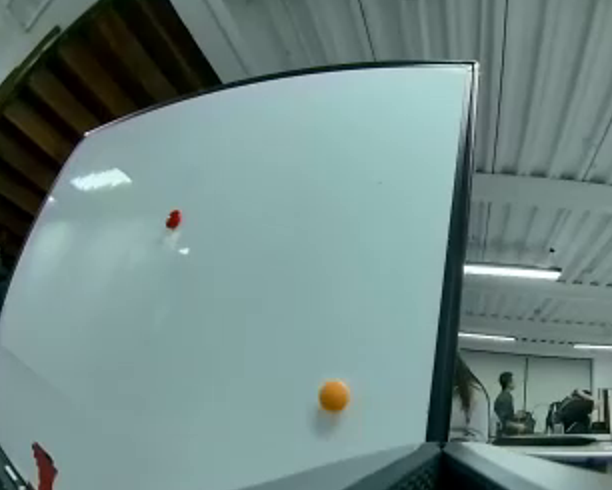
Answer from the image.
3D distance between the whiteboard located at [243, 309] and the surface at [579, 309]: 4719 millimetres
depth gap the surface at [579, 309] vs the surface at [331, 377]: 2714 millimetres
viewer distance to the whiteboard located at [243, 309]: 357 millimetres
